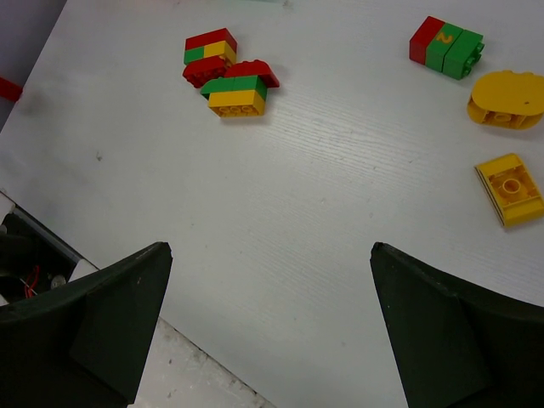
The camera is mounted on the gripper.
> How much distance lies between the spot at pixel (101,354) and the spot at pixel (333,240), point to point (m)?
0.288
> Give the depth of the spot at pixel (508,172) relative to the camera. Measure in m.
0.292
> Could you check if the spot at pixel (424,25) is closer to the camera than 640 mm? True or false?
True
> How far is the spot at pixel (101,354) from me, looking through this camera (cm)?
9.1
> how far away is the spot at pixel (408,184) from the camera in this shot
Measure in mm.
338
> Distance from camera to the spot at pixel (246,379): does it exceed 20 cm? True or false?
True
